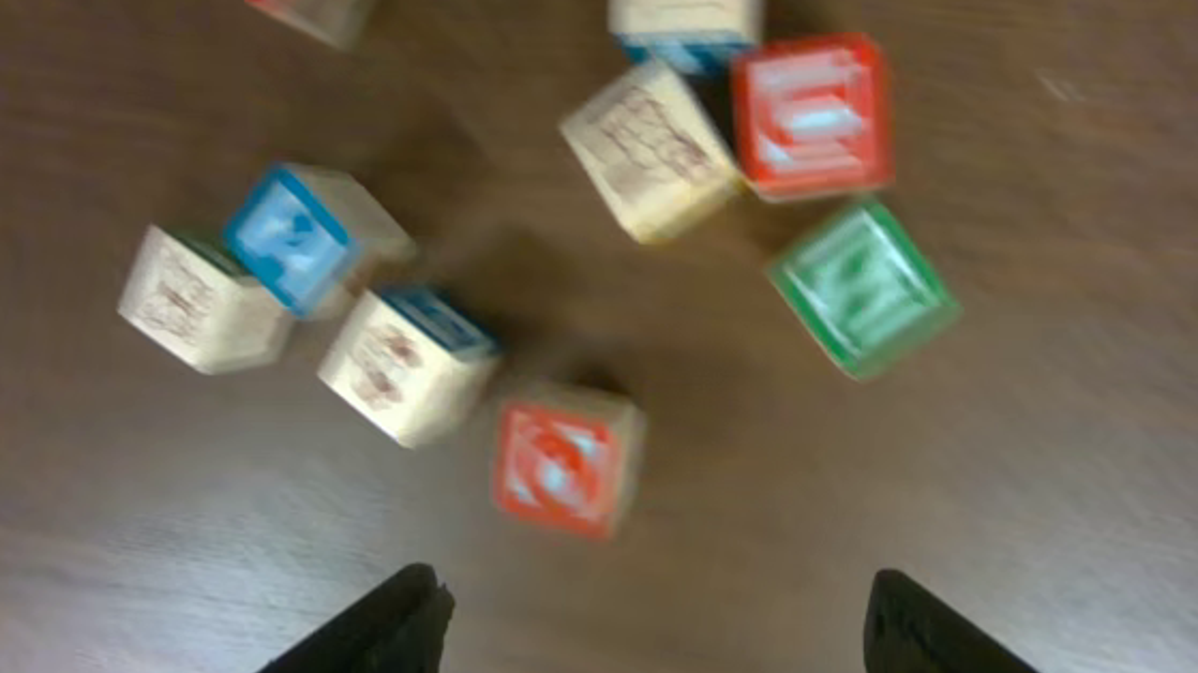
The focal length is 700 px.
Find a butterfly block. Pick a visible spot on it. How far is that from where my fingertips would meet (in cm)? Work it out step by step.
Where the fingertips would meet: at (648, 603), depth: about 9.5 cm
Butterfly block: at (196, 303), depth: about 19.9 cm
Forward = object depth - fingertip depth = 19.9 - 9.5 = 10.4 cm
Right of the fingertips: about -13.1 cm
Down from the fingertips: about -4.8 cm
Distance = sqrt(forward^2 + right^2 + down^2) = sqrt(10.4^2 + (-13.1)^2 + (-4.8)^2) = 17.4 cm
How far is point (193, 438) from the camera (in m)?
0.242
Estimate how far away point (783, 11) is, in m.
0.184
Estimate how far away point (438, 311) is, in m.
0.201
